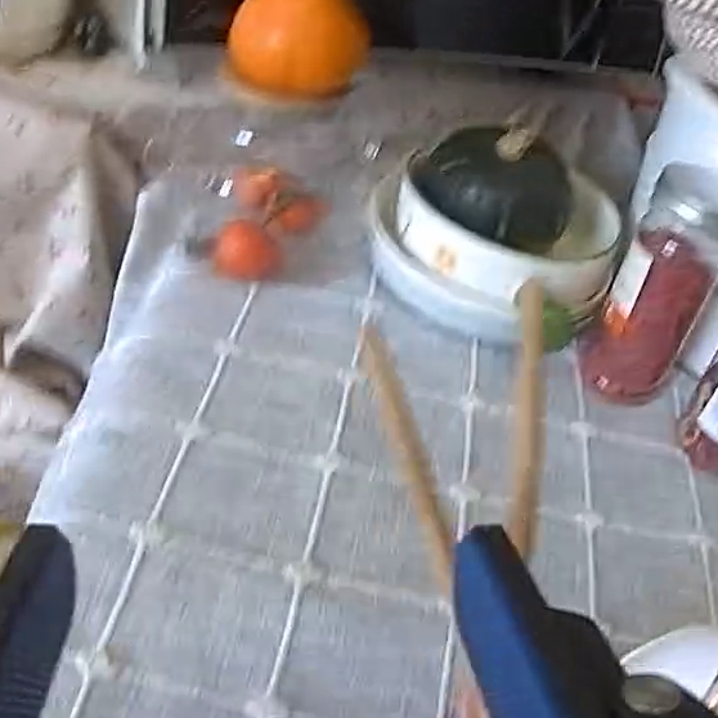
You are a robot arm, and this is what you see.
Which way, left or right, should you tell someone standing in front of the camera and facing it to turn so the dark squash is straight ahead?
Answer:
left
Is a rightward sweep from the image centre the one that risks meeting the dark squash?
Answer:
yes
